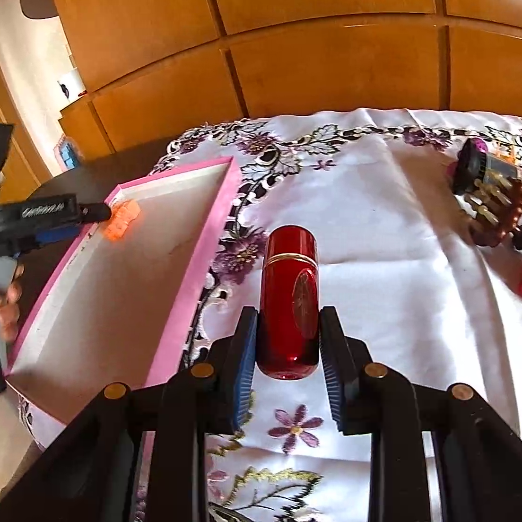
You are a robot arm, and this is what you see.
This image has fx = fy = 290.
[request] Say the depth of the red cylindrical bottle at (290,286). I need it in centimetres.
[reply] I'd estimate 11.8 cm.
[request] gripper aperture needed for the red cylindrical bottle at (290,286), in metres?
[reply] roughly 0.024 m
